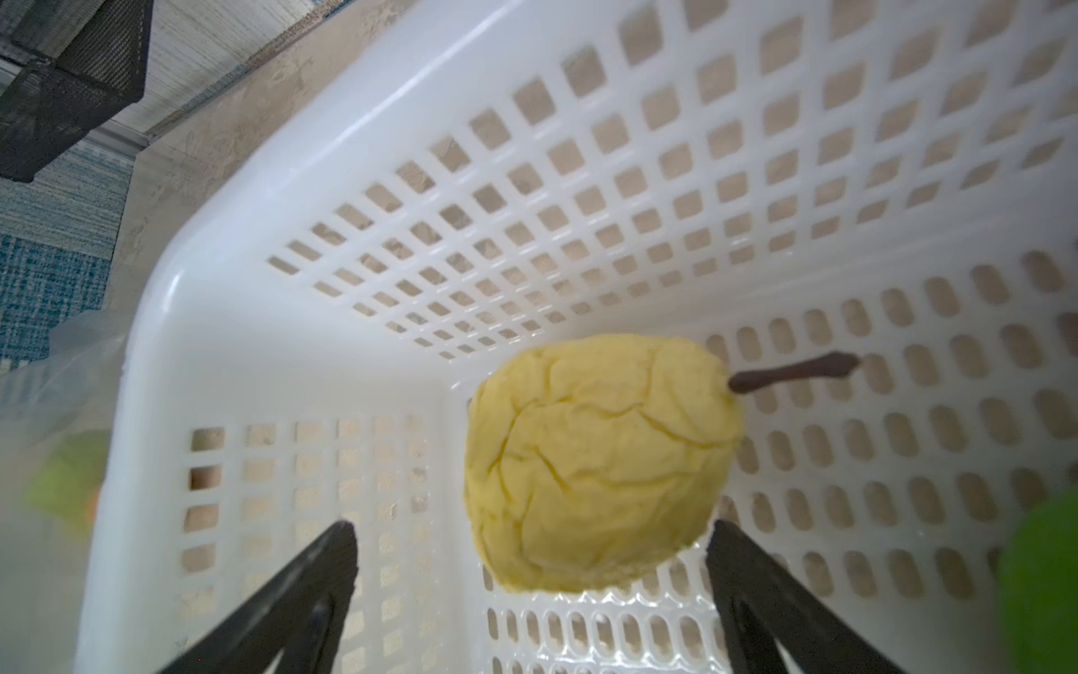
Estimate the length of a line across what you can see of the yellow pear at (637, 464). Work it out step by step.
Real size: about 6.7 cm
Opposite edges: (464, 464), (731, 464)
Size in pixels = 731 - 464 = 267 px
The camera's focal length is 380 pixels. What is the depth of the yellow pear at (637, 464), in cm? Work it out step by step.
Distance = focal length * real size / size in pixels = 380 * 6.7 / 267 = 9.5 cm
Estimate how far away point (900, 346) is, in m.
0.107
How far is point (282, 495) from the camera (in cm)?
12.7
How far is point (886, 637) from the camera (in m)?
0.099
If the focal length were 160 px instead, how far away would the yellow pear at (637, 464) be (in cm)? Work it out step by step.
Distance = focal length * real size / size in pixels = 160 * 6.7 / 267 = 4.0 cm
